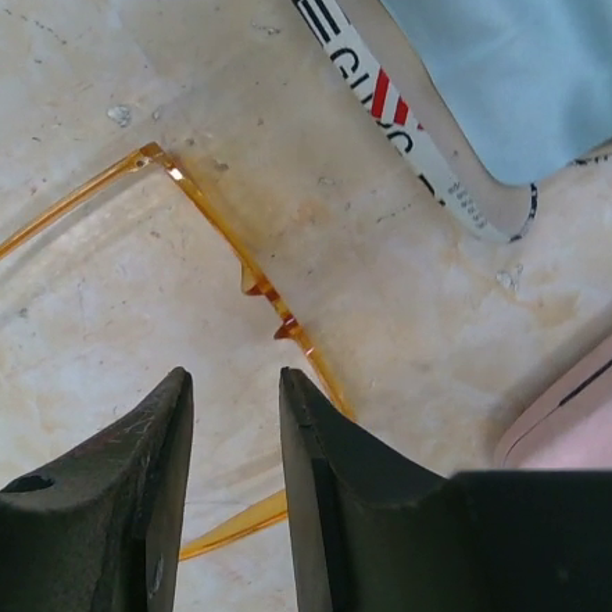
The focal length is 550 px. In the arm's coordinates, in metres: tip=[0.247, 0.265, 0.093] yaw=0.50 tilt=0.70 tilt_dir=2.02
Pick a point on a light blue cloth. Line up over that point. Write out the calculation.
Light blue cloth: pixel (547, 61)
Spot straight below the gripper: (233, 320)
Gap right in the picture ~ 0.108 m
Gap up in the picture ~ 0.098 m
Picture right, in the arm's axes = (cos(yaw), sin(yaw)) = (cos(0.50), sin(0.50)) = (0.878, 0.479)
Picture up, in the arm's axes = (-sin(yaw), cos(yaw)) = (-0.479, 0.878)
Move = gap right * picture right + gap up * picture up = 0.108 * (0.878, 0.479) + 0.098 * (-0.479, 0.878) = (0.048, 0.138) m
New position = tip + move = (0.247, 0.265) + (0.048, 0.138) = (0.295, 0.403) m
Distance to move = sqrt(0.048**2 + 0.138**2) = 0.146 m
Lined up to begin with (within 0.02 m)? 0.146 >= 0.02, so no
